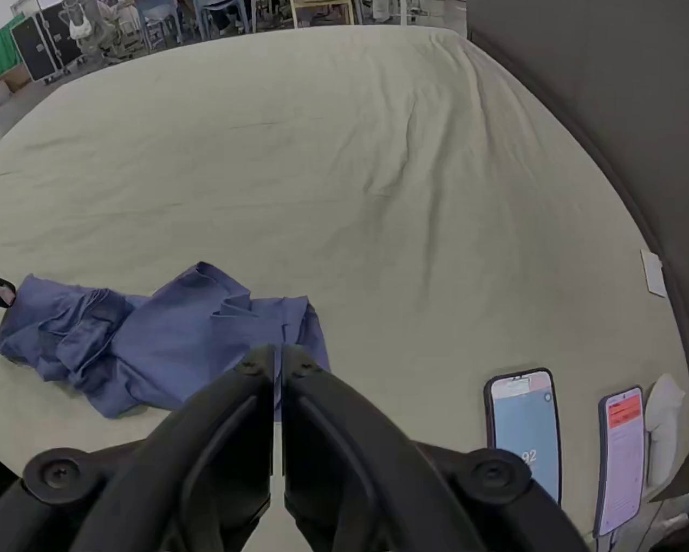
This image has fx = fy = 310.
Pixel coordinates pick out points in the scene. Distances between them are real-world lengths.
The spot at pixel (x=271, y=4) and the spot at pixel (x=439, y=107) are 397.6 centimetres apart.
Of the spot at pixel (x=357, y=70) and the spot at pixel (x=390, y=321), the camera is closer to the spot at pixel (x=390, y=321).
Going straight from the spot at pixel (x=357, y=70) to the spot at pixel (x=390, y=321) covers 65.5 centimetres.
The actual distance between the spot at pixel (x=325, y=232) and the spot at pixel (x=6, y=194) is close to 82.5 centimetres.
